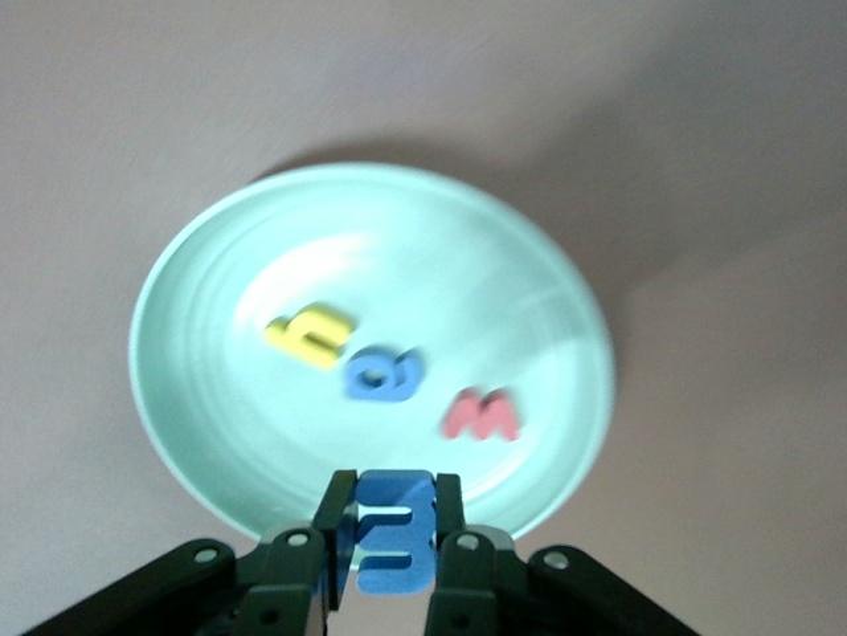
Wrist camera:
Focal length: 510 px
Side to side, the width of the yellow lowercase letter is about 28 mm.
Measured from the camera, the green plate is 203 mm away.
